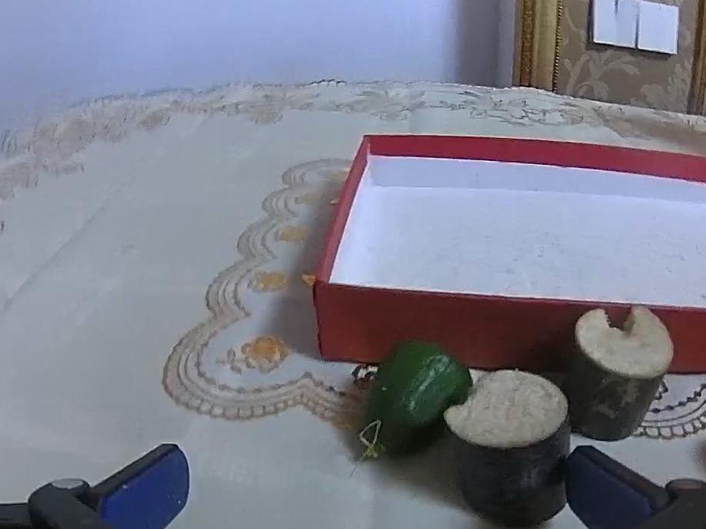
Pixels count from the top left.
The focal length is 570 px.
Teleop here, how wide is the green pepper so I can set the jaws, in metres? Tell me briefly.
Roughly 0.026 m.

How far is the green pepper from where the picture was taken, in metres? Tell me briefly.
Looks like 0.167 m.

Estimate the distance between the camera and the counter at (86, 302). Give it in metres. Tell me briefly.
The depth is 0.250 m.

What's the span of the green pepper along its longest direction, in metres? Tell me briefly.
About 0.040 m.

